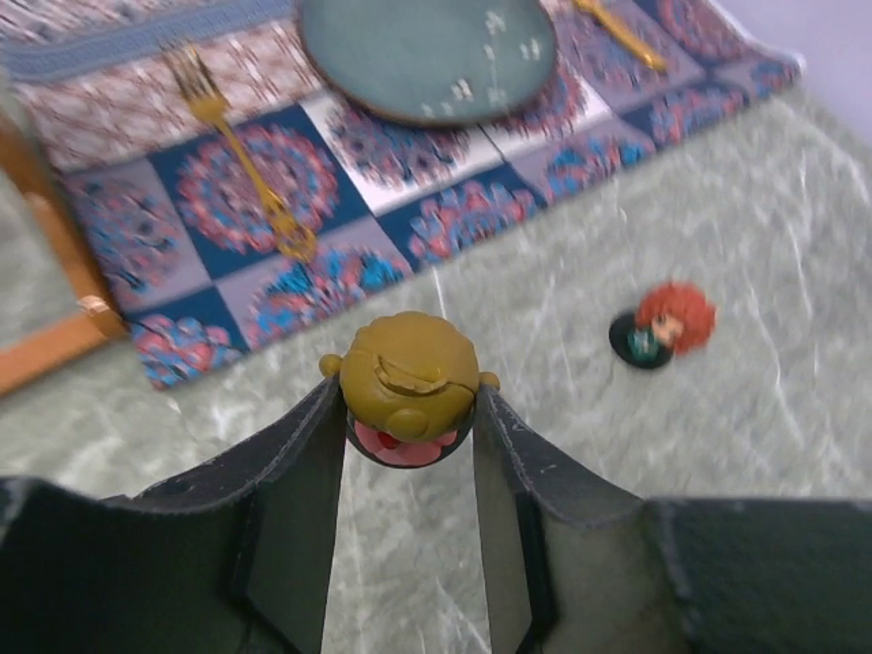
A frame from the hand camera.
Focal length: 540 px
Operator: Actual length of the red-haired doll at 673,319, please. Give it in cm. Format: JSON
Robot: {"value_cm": 6.5}
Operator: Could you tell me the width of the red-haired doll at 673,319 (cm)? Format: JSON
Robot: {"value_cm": 4.4}
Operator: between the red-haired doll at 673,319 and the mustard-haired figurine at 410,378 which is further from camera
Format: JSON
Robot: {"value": "red-haired doll"}
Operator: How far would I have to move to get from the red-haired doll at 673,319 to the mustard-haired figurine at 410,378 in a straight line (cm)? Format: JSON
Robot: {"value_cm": 24.3}
